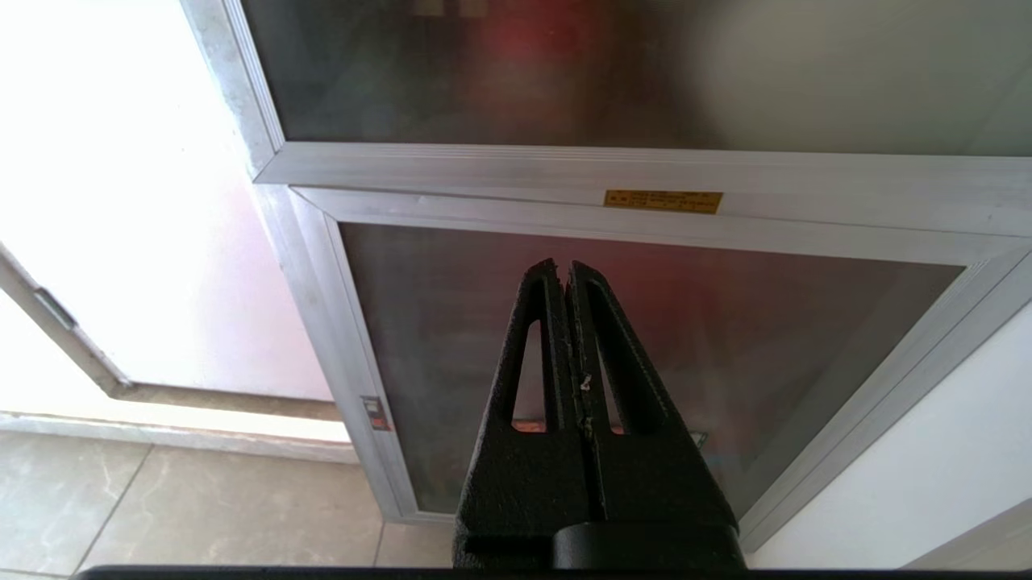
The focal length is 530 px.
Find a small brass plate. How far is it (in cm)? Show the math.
Location: (663, 200)
Opposite edges: (604, 199), (720, 203)
Apparent span = √((720 − 604)² + (203 − 199)²) = 116 px
True span ≈ 8.9 cm
Distance = focal length × true span ÷ apparent span = 530 × 8.9 ÷ 116 = 40.7 cm
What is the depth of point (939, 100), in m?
0.341
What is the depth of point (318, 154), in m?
0.411
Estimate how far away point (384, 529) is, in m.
1.118
